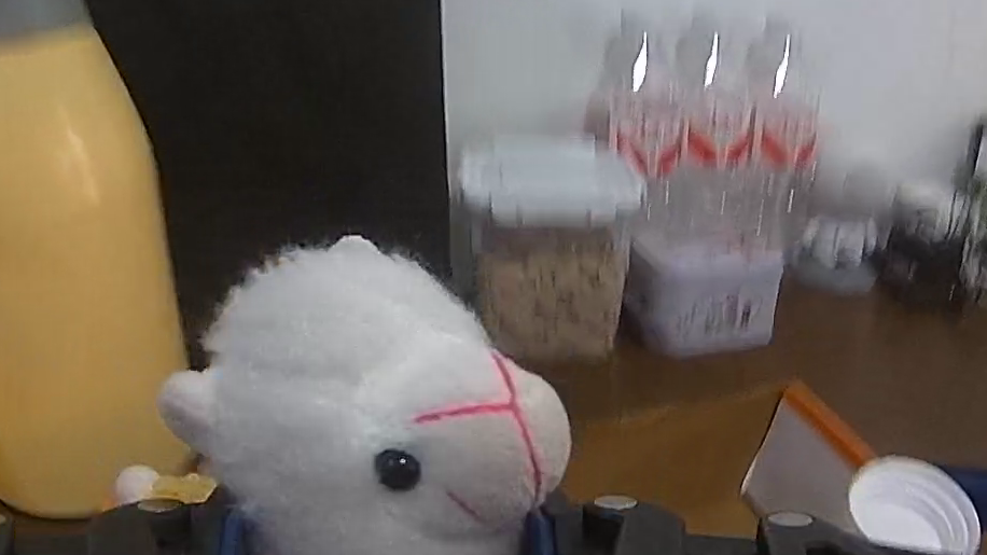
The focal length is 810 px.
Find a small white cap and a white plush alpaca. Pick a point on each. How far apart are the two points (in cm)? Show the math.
Small white cap: at (907, 502), depth ≈ 16.7 cm
White plush alpaca: at (386, 454), depth ≈ 10.9 cm
Offset across the image ≈ 13.4 cm
Depth offset = 16.7 - 10.9 = 5.8 cm
Distance = √(offset across the image² + depth offset²) = √(13.4² + 5.8²) = 14.6 cm
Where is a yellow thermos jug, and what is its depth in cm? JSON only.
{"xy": [15, 133], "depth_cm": 33.7}
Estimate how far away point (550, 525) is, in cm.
10.9
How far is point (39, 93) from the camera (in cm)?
34.3
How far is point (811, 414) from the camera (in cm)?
34.9
